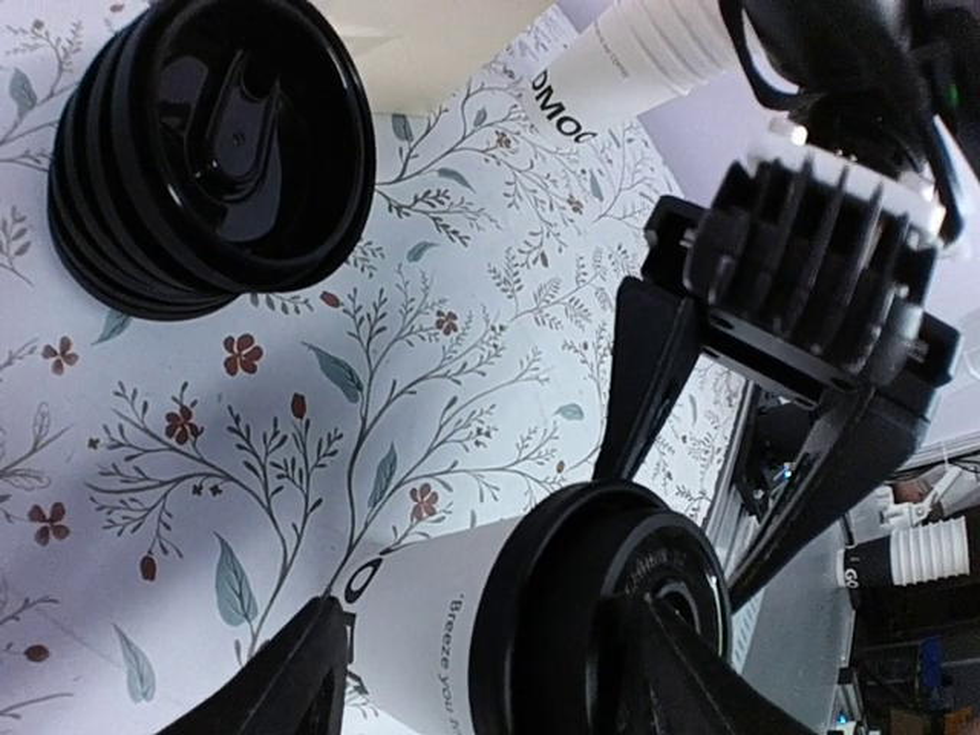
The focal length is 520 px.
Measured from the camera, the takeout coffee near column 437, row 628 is 11.3 centimeters away.
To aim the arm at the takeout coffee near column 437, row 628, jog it 1.2 centimeters left and 2.0 centimeters down.
